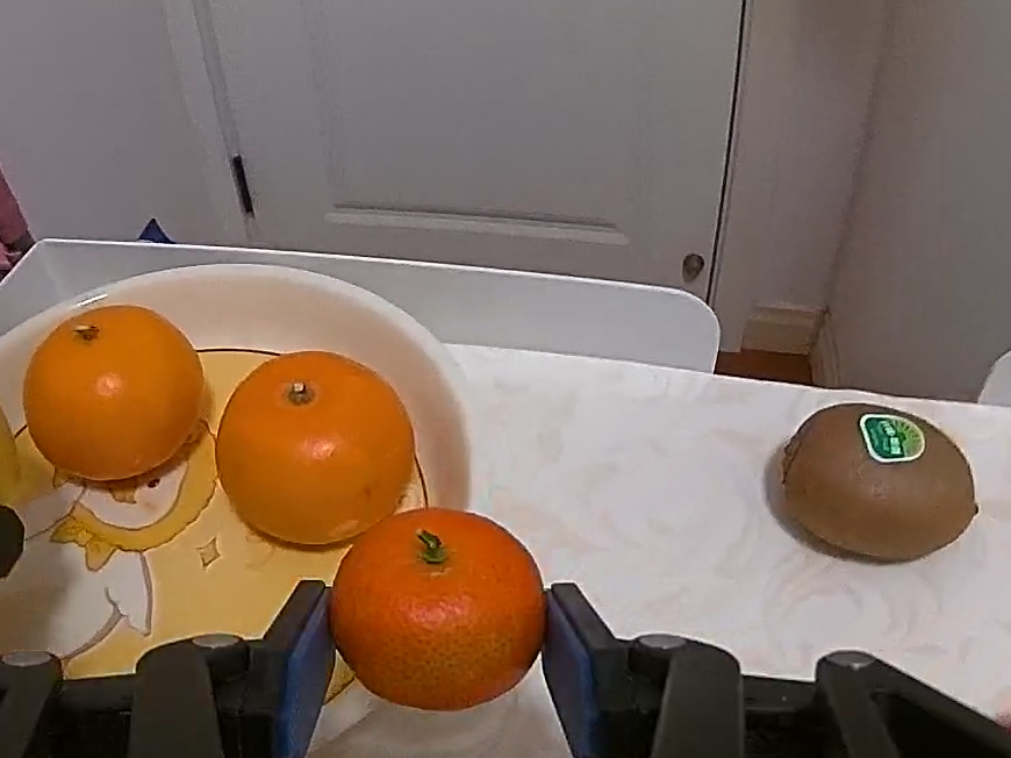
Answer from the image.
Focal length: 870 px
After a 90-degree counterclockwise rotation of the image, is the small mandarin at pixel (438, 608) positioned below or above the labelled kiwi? below
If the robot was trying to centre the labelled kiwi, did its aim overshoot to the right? no
